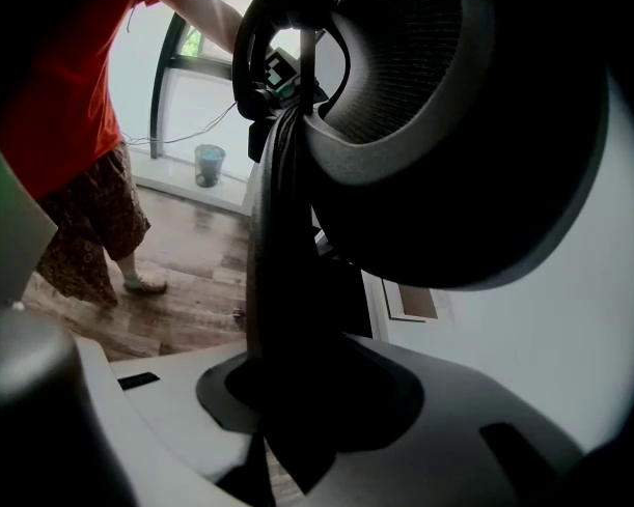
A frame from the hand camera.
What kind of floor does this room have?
The floor has a wood-look plank surface.
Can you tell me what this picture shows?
A large dark object with a ribbed inner surface fills much of the view, while a person in a red top and patterned bottoms stands to the left near a window.
Distance between the small bucket near (211, 164) and the surface at (209, 250) please
Tell me briefly.
Approximately 0.635 m.
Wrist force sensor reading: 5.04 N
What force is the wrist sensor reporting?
The wrist sensor is reporting 5.04 N.
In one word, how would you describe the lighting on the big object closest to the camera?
Dark
please estimate depth for the surface at (187, 230)
Answer in a sentence.
It's roughly 0.898 m from the lens.
